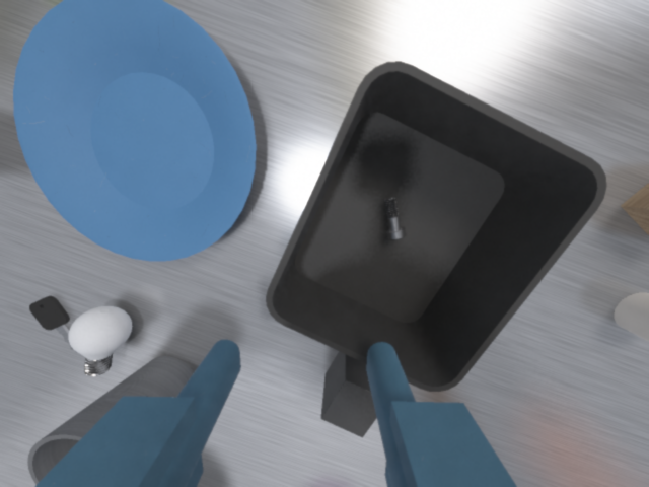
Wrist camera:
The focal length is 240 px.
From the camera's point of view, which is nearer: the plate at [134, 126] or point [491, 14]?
Point [491, 14].

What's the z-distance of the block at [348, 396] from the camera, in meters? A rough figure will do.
0.16 meters.

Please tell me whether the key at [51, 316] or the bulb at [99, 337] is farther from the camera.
The key.

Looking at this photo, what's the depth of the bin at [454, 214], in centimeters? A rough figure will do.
16 centimeters.

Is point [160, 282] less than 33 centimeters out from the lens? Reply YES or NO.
YES.

